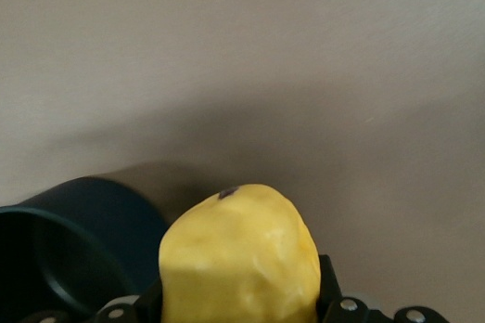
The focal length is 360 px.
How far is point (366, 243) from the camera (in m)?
0.298
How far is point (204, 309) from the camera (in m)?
0.114
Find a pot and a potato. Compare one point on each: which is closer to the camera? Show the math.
Pot: at (44, 265), depth ≈ 35.5 cm
Potato: at (236, 274), depth ≈ 11.6 cm
Depths: 11.6 < 35.5
Closer: potato
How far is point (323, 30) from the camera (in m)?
0.265
